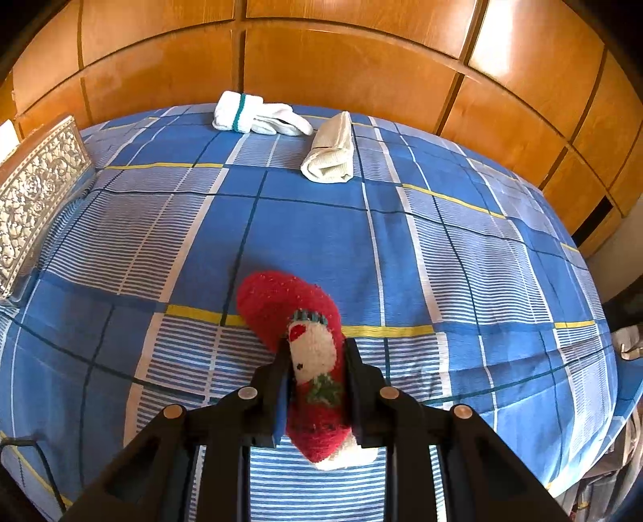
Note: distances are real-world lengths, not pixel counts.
How much is the distance from the point at (120,193) to the point at (269,438)? -> 0.252 metres
Depth of the point at (120,193) from the viewer? -> 0.177 metres
Please report the distance between the lens and the point at (484,398). -> 0.121 metres
What's the camera's distance to the point at (248,264)? -> 0.158 metres
Tell me the distance from the viewpoint to the point at (480,281). -> 0.180 metres
Which is closer to where the photo was taken from, the point at (269,438) or the point at (295,200)? -> the point at (269,438)
Determine the distance from the point at (295,200) to the point at (248,264). -> 0.076 metres
Give the depth of the point at (129,170) relative to the camera. -> 0.198 metres
